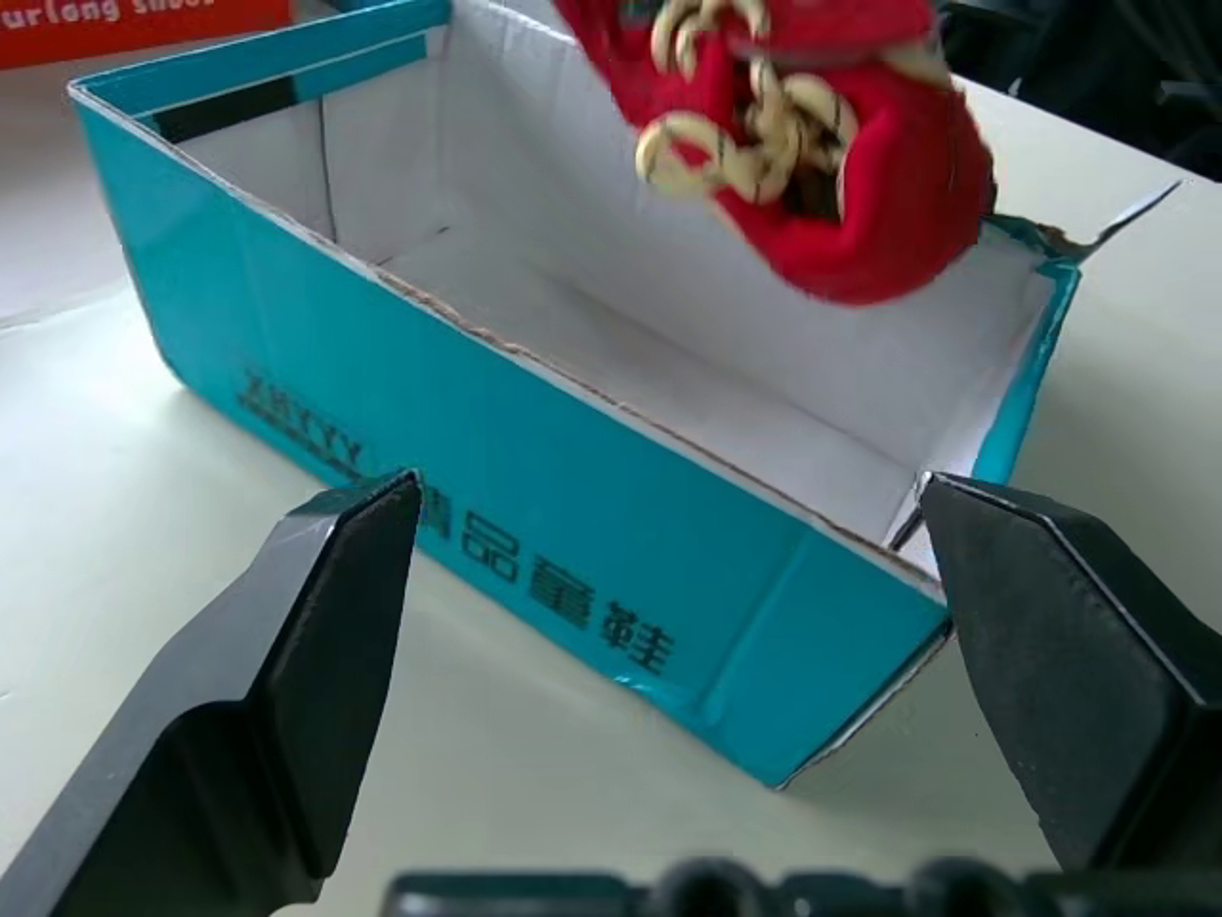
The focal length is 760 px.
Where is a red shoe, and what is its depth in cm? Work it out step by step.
Location: (837, 148)
Opposite edges: (638, 152), (988, 152)
Size in pixels = 988 − 638 = 350 px
True size ≈ 7.3 cm
Depth = focal length × true size / size in pixels = 760 × 7.3 / 350 = 15.9 cm
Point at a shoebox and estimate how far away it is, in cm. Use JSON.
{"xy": [405, 256], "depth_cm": 26.7}
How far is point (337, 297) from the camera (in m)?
0.144
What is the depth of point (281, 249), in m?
0.146
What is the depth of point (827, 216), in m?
0.157
